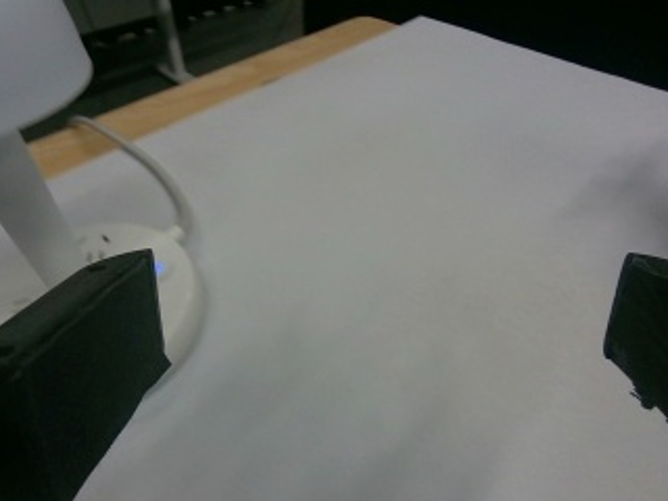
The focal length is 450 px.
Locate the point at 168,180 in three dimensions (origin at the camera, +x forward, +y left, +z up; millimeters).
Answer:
(349, 127, 54)

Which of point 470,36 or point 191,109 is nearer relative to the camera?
point 191,109

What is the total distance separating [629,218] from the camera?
0.333 meters

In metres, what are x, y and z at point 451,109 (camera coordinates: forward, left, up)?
(0.440, -0.115, 0.137)

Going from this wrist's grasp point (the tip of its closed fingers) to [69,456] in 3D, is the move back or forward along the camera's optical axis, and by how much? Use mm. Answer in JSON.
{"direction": "back", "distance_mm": 49}

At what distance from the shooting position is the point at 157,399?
0.750 ft

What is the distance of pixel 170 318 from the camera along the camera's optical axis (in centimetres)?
22.9

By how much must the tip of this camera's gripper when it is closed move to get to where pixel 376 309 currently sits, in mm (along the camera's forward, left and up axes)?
(157, -14, -28)

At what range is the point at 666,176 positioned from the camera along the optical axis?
1.213 feet

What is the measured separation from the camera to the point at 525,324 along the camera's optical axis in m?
0.266

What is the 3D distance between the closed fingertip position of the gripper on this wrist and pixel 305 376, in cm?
14.2

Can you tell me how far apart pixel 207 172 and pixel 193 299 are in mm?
150

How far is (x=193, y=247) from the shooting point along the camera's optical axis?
304mm

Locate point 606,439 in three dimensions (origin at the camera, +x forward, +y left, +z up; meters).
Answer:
(0.219, -0.134, -0.093)

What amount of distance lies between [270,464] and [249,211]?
17.8 centimetres

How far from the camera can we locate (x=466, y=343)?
256mm

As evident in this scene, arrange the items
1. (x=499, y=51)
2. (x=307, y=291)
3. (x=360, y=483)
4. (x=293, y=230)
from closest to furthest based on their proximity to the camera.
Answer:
(x=360, y=483) → (x=307, y=291) → (x=293, y=230) → (x=499, y=51)

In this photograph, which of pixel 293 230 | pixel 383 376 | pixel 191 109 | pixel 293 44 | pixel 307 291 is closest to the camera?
pixel 383 376

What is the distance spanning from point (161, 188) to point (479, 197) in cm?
24.2

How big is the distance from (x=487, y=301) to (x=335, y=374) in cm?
10.6

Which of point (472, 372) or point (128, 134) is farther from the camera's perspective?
point (128, 134)

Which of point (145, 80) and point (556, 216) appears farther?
point (145, 80)

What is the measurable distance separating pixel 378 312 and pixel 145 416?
13.6 cm

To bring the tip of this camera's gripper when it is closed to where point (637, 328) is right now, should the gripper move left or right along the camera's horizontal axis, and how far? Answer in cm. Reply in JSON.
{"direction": "right", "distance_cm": 4.2}

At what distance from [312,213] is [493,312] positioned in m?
0.141

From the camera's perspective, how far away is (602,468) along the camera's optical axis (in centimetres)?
20.9

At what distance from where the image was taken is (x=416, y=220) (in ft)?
1.074
